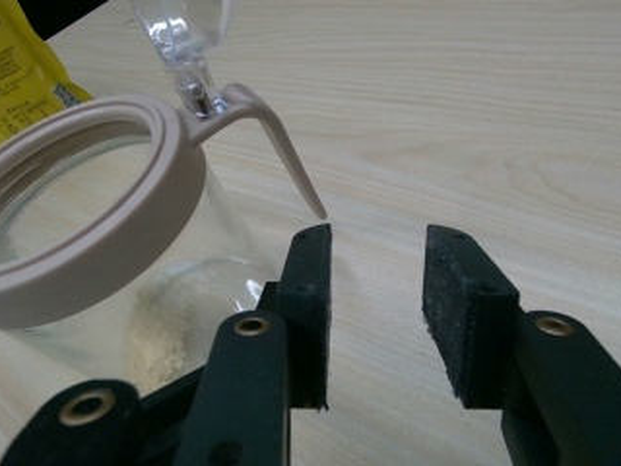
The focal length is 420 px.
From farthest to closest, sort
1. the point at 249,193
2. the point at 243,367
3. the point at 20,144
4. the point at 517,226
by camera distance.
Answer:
1. the point at 249,193
2. the point at 517,226
3. the point at 20,144
4. the point at 243,367

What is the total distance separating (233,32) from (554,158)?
0.319 m

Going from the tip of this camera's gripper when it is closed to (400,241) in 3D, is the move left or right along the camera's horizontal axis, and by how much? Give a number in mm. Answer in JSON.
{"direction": "right", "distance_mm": 24}

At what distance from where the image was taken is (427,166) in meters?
0.219

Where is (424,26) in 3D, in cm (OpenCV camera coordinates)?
(8.7, -15.7, 31.4)

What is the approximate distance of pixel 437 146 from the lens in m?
0.226

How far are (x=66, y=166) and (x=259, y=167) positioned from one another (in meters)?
0.114

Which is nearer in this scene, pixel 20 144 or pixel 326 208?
pixel 20 144

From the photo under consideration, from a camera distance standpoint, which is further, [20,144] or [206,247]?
[206,247]

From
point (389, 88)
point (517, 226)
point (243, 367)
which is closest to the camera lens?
point (243, 367)

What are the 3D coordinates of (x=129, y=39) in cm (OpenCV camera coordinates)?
(-19.2, -20.6, 46.3)

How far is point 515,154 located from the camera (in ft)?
0.677

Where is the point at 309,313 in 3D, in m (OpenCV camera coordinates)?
(0.000, 0.014, 0.075)

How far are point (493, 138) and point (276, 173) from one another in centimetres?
12.3

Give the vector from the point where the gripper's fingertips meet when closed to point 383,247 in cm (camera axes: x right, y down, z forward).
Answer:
(1.6, 0.0, 8.2)

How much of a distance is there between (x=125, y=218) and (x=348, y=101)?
20.4 centimetres

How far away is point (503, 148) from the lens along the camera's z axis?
0.211 metres

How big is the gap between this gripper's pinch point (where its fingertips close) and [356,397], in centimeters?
6.9

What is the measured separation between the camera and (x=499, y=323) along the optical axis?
72 mm

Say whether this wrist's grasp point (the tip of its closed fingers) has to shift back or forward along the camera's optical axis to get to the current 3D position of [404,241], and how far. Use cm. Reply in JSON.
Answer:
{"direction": "forward", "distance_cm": 8.1}

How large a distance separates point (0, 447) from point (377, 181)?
20.5 cm

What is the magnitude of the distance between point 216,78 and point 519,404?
0.340m

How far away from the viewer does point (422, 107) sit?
25.1 centimetres

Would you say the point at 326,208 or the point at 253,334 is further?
the point at 326,208

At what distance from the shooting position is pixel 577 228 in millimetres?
170

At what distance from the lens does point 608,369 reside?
57 mm

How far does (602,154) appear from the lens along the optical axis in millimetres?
190
